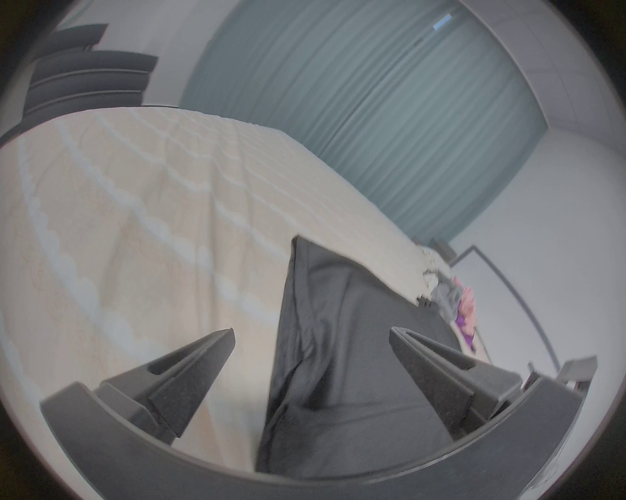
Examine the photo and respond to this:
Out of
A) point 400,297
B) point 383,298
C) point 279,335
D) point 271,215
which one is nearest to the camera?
point 279,335

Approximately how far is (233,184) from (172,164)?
8.9 cm

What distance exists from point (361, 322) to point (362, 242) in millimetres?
256

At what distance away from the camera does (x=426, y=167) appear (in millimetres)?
1300

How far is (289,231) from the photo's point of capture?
0.24 metres

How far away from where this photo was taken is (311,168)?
0.67 m

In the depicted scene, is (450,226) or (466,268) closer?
(466,268)

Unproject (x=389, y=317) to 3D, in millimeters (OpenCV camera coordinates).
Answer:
(121, 106, 240)

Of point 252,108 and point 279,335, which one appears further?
point 252,108

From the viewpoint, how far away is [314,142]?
1350 millimetres

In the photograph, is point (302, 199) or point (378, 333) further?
point (302, 199)

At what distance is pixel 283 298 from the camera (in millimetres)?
156

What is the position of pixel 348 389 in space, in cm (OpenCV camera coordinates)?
(3.1, 12.2, 12.0)

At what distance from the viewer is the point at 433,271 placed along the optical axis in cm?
69.1

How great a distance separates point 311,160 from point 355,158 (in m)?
0.74

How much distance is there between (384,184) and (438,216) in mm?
721

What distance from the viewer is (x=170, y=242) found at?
0.370 ft

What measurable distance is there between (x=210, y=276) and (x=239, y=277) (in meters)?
0.03

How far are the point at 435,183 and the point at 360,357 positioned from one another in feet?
6.02

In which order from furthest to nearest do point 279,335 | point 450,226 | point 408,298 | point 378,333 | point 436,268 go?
1. point 450,226
2. point 436,268
3. point 408,298
4. point 378,333
5. point 279,335

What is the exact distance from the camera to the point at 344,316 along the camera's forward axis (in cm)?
18.0

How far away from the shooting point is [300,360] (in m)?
0.12

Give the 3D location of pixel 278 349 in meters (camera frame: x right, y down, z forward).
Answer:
(-0.026, 0.076, 0.118)
